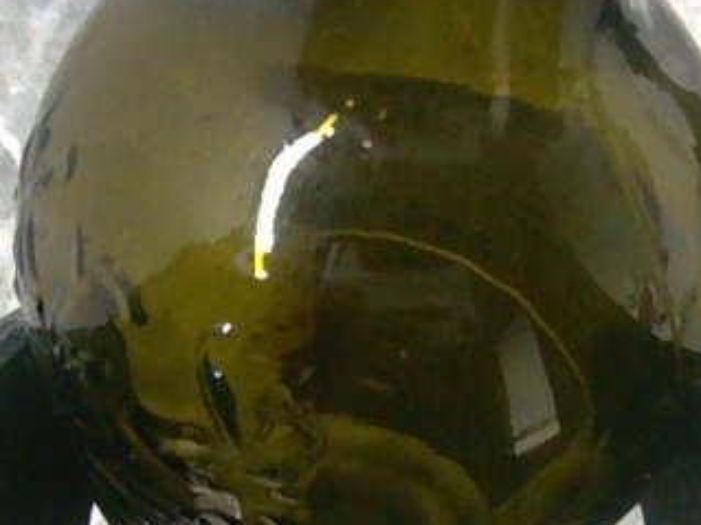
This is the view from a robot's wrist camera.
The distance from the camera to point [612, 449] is 8.6 centimeters.
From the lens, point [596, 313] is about 7.9 centimeters away.
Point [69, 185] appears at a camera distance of 8.7 centimeters.
